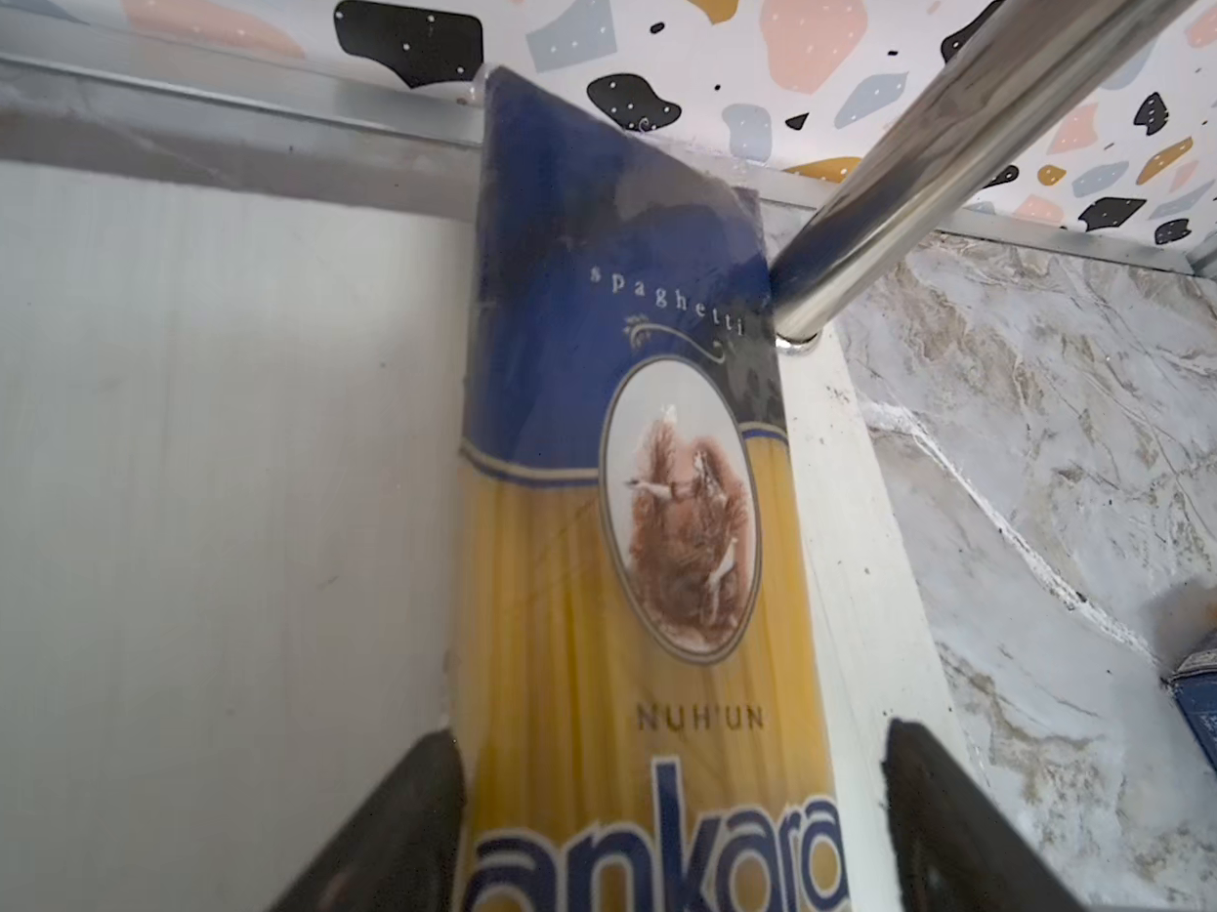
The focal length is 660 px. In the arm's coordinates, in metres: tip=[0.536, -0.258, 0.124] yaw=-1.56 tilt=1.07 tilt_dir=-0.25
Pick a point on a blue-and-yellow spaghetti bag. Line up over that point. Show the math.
Blue-and-yellow spaghetti bag: at (643, 737)
Spot straight below the gripper: (642, 782)
Offset right in the picture ≈ 0.000 m
Offset up in the picture ≈ 0.006 m
Picture right, in the arm's axes = (cos(yaw), sin(yaw)) = (cos(-1.56), sin(-1.56)) = (0.011, -1.000)
Picture up, in the arm's axes = (-sin(yaw), cos(yaw)) = (1.000, 0.011)
Move = offset right × picture right + offset up × picture up = 0.000 × (0.011, -1.000) + 0.006 × (1.000, 0.011) = (0.006, 0.000) m
New position = tip + move = (0.536, -0.258) + (0.006, 0.000) = (0.542, -0.258) m
Distance to move = √(0.006² + 0.000²) = 0.006 m
Lined up already (within 0.02 m)? 0.006 < 0.02, so yes
